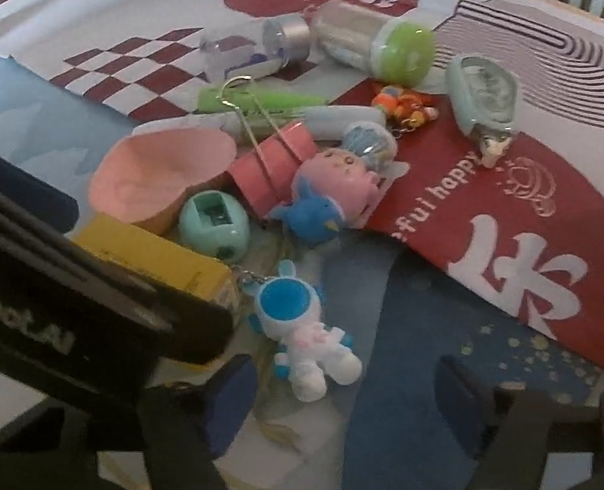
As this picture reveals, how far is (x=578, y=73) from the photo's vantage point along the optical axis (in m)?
0.316

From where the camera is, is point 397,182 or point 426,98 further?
point 426,98

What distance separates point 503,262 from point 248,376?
13.1 cm

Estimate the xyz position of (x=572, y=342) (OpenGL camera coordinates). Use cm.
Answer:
(10.8, -3.9, -17.1)

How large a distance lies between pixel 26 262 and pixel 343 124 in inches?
8.00

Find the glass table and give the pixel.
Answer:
[399,322]

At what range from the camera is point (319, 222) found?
0.644ft

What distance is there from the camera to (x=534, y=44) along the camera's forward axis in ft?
1.128

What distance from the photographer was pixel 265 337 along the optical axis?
0.182 m

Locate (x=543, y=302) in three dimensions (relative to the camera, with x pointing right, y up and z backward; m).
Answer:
(0.101, -0.024, -0.184)

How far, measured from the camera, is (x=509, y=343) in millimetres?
176

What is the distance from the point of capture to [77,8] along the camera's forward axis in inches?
19.32

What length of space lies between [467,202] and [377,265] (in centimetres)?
5.6

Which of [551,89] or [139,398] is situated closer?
[139,398]

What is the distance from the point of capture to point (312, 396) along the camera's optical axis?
159 mm

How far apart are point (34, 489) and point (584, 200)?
0.859 ft

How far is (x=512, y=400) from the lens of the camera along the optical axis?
8.5 cm

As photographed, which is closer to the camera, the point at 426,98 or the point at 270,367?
the point at 270,367
